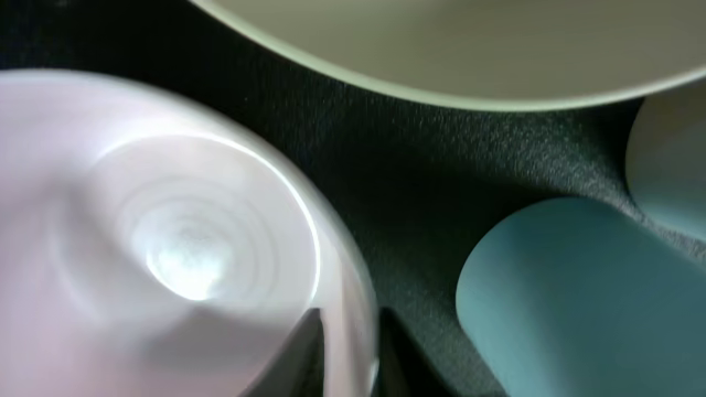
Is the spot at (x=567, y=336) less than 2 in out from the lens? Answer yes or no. No
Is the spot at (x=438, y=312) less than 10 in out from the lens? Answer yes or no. Yes
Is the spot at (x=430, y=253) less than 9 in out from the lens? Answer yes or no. Yes
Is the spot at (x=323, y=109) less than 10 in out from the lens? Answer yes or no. Yes
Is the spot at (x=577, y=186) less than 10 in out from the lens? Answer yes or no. Yes
